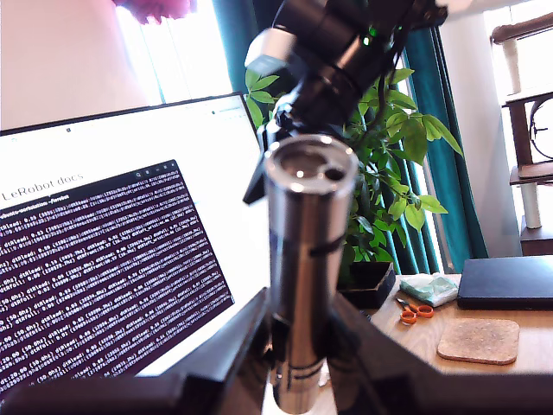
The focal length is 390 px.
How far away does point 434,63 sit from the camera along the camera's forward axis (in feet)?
6.741

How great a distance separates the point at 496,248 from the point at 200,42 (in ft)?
7.110

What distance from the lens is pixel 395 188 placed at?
775 mm

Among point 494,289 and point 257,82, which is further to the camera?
point 257,82

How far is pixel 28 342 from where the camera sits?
13.61 inches

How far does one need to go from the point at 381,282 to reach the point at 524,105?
204.7cm

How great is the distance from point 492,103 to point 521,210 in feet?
2.194

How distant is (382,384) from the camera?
72mm

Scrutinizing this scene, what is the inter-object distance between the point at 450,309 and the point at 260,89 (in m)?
0.536

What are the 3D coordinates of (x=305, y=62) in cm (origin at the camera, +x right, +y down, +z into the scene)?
(1.9, -15.3, 39.1)

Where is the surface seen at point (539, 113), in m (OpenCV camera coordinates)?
(1.436, -0.579, 2.229)

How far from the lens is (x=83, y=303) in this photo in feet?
1.261

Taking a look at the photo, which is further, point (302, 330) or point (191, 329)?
point (191, 329)

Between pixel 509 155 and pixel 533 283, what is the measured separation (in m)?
2.030

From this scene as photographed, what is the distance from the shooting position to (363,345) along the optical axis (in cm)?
9.0

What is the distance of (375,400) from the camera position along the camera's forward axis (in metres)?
0.074

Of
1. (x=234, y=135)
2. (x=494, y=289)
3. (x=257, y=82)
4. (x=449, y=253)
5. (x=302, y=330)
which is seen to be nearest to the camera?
(x=302, y=330)

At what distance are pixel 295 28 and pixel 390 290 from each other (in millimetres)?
553

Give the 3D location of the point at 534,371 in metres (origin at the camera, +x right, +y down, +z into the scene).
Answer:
(0.303, 0.191, 0.479)

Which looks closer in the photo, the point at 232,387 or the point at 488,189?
the point at 232,387

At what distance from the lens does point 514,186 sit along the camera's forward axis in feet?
7.606

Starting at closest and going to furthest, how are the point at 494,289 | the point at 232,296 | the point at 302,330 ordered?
1. the point at 302,330
2. the point at 232,296
3. the point at 494,289

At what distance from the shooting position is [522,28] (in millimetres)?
2130
